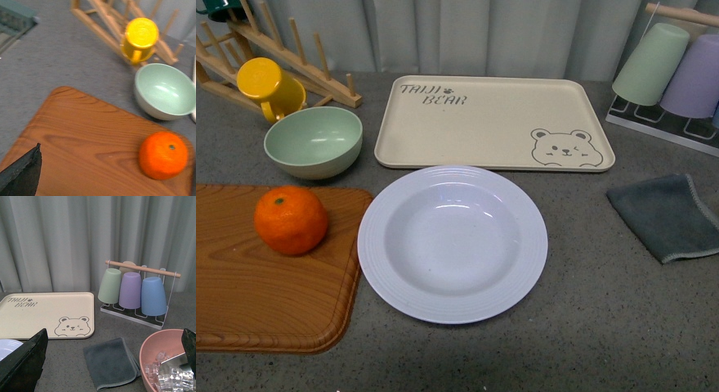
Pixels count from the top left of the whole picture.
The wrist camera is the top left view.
Q: How wide is the orange at (x=163, y=155) where the fingers would close on it?
A: 7.9 centimetres
